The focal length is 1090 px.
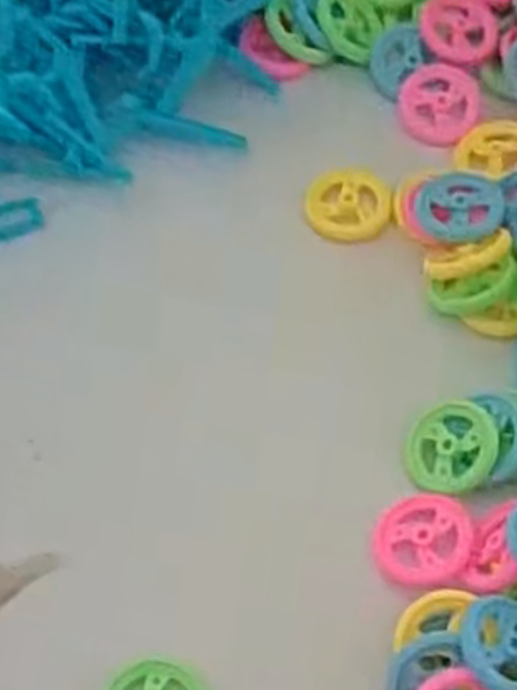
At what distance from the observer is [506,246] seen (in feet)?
1.174

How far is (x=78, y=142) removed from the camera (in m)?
0.403

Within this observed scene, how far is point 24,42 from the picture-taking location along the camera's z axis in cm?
40.7

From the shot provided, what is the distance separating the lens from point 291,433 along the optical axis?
1.428ft

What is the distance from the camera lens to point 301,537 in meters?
0.426

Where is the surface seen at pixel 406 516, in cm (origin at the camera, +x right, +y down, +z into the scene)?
(4.3, 5.0, 31.6)

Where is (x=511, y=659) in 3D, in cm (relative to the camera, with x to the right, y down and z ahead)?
(6.6, 8.2, 27.6)

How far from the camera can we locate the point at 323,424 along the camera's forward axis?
439 mm

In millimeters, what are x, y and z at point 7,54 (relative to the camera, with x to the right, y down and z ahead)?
(-85, -98, 409)

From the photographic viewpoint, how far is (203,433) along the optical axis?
1.382 ft

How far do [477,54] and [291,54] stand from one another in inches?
2.72

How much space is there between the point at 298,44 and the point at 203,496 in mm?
171

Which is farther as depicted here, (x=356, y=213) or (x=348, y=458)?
(x=348, y=458)

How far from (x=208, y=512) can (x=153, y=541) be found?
25 mm

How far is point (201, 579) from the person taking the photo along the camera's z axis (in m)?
0.404

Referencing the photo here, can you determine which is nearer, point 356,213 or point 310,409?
point 356,213

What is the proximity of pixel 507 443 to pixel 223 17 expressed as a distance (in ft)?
0.627

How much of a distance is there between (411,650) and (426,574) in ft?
0.097

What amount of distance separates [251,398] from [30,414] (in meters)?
0.090

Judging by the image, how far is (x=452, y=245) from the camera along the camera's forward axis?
36.5 centimetres
